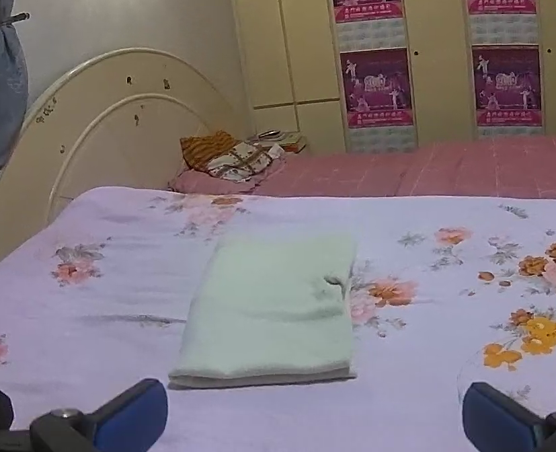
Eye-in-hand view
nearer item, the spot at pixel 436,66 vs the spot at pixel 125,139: spot at pixel 125,139
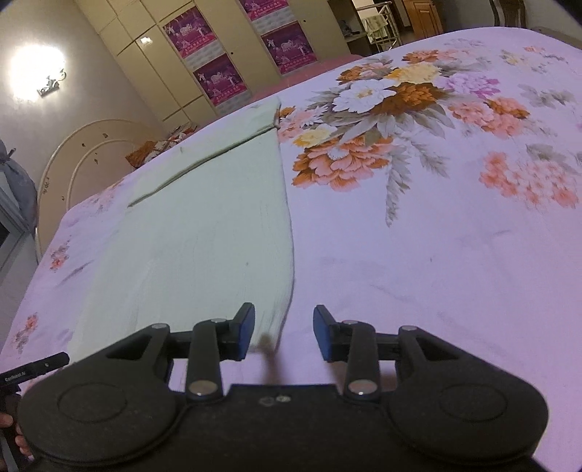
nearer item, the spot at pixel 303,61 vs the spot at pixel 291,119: spot at pixel 291,119
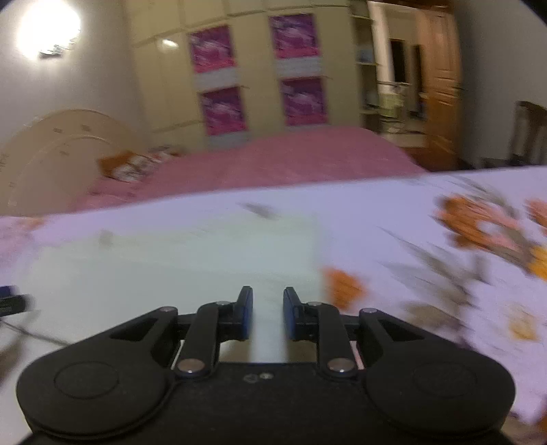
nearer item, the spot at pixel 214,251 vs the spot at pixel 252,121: spot at pixel 214,251
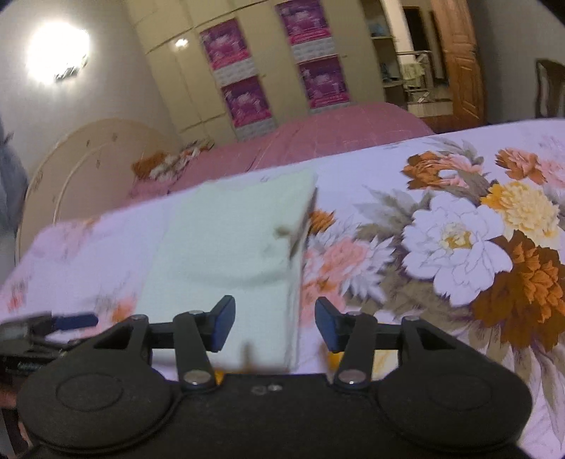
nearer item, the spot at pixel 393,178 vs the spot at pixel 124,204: spot at pixel 393,178
